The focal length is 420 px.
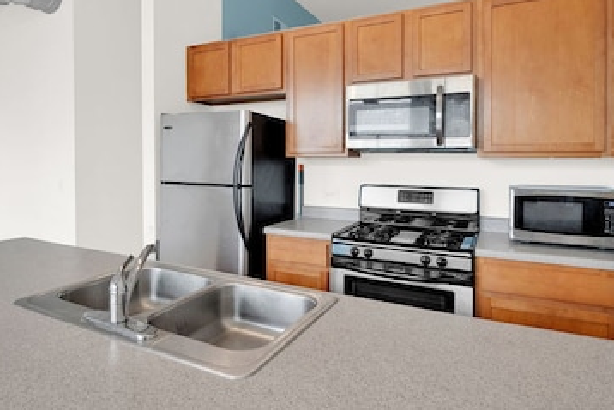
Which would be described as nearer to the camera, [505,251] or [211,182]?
[505,251]

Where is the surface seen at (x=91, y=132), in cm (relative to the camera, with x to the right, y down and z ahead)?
(-201, -68, 361)

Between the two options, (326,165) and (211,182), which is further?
(326,165)

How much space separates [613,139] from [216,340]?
2.09m

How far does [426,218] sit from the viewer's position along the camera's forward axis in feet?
9.47

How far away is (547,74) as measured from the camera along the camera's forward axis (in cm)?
227

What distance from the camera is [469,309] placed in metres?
2.27

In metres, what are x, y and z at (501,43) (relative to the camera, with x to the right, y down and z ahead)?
(1.04, -0.89, 2.33)

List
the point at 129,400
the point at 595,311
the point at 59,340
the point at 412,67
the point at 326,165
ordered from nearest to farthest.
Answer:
the point at 129,400, the point at 59,340, the point at 595,311, the point at 412,67, the point at 326,165

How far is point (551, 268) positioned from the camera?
215 centimetres

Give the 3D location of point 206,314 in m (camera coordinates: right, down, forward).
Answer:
(-0.33, 0.34, 1.34)

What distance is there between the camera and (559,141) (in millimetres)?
2291

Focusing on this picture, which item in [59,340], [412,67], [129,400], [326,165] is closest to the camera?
[129,400]

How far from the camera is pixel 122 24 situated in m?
3.82

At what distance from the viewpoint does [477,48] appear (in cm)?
239

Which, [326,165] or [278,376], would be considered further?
[326,165]

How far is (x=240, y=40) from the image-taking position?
9.52 ft

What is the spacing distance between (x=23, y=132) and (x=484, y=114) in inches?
158

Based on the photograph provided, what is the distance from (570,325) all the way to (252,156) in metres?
1.82

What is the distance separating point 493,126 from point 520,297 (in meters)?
0.90

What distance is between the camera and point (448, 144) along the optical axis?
2465mm

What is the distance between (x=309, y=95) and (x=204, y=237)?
1.18 meters

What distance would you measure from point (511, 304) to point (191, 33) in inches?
106
